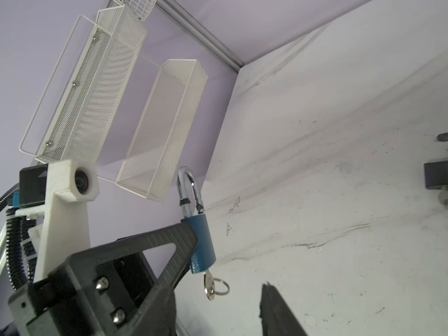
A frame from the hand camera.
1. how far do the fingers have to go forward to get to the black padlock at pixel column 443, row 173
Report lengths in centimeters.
15.8
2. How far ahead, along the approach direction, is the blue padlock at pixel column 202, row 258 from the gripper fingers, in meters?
0.050
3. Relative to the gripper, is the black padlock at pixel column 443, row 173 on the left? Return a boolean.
false
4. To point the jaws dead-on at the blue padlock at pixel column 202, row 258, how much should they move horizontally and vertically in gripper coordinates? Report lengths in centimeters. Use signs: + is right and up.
(-0.7, -3.2)
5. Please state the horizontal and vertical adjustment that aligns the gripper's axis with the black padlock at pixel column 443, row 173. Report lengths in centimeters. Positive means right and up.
(25.9, -2.8)
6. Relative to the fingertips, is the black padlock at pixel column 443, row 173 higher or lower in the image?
higher
